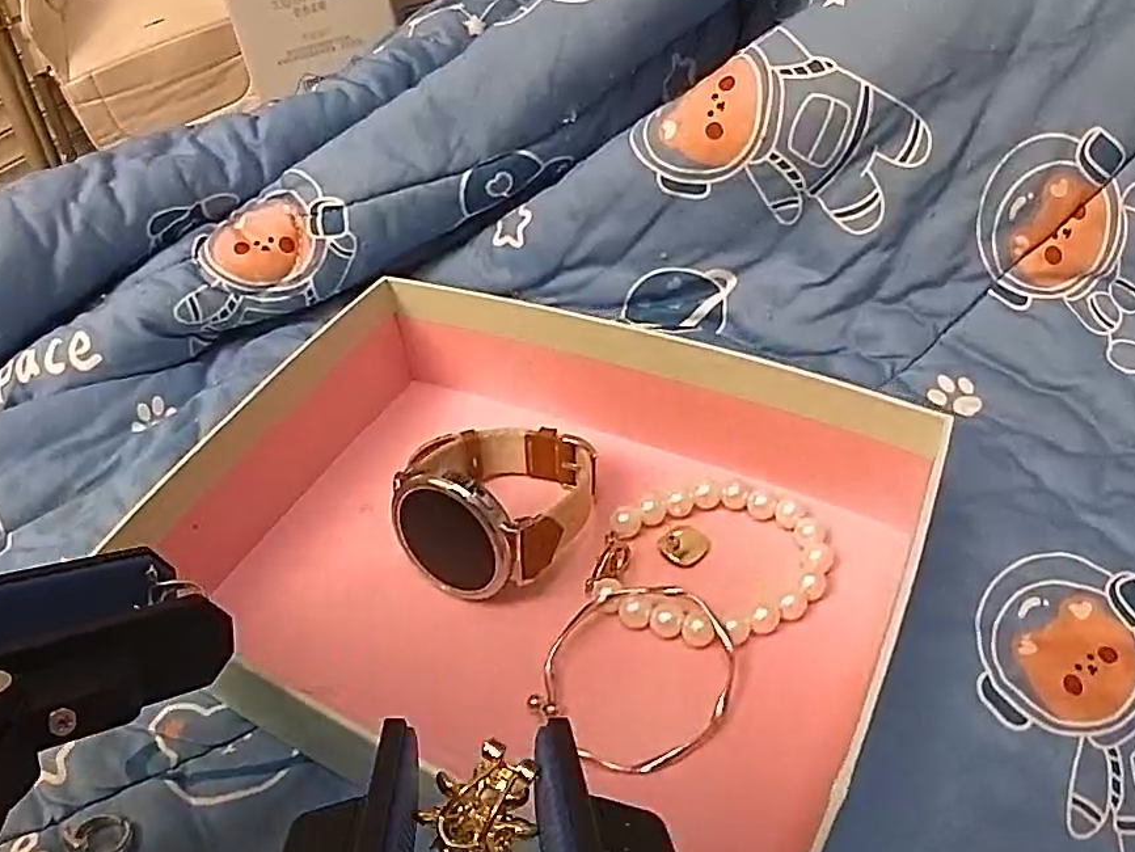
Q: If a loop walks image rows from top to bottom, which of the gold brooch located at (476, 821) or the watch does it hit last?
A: The gold brooch
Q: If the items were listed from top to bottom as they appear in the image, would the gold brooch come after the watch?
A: Yes
